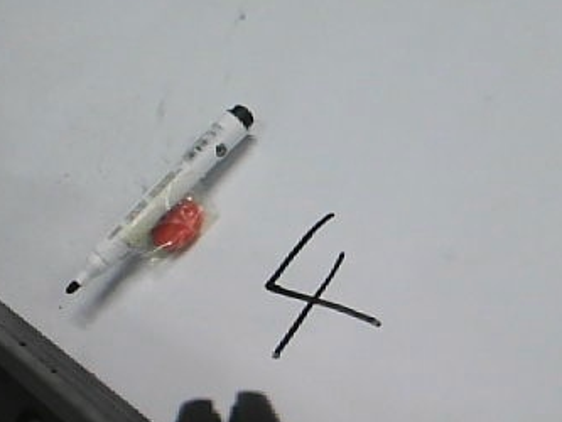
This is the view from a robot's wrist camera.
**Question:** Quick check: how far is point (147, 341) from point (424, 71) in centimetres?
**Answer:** 18.9 centimetres

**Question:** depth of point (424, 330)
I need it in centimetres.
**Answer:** 33.9 centimetres

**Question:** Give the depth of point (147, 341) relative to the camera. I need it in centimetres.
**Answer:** 40.6 centimetres

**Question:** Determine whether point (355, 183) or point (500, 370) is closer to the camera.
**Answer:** Point (500, 370)

